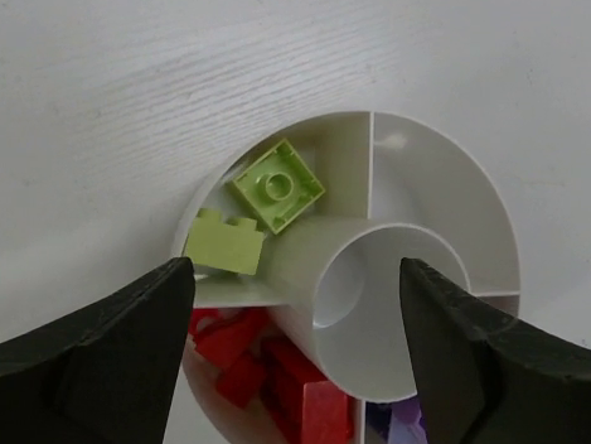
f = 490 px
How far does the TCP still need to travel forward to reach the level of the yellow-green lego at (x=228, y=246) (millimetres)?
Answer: 36
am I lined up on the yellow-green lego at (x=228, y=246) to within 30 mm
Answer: no
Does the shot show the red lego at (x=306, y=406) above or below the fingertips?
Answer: below
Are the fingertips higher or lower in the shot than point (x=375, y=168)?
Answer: lower
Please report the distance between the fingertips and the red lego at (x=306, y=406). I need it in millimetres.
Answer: 67
